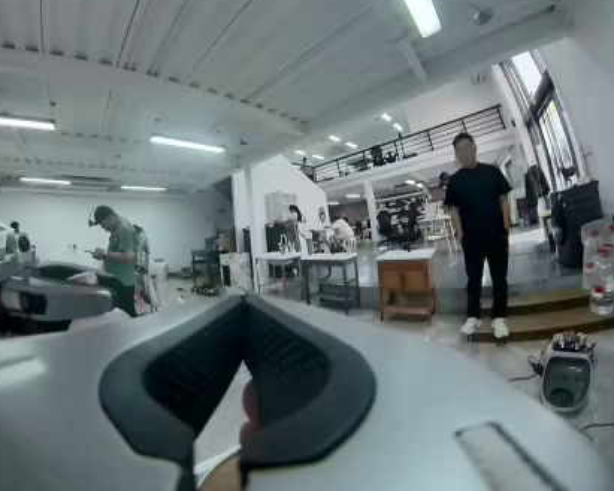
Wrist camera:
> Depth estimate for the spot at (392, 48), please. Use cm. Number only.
177.2
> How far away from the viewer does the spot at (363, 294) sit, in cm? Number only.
334.8
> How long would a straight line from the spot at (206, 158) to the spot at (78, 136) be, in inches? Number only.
100.3
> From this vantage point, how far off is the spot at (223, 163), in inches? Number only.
174.8
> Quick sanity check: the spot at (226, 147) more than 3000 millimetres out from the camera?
Yes
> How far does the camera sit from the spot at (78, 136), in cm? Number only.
202.0
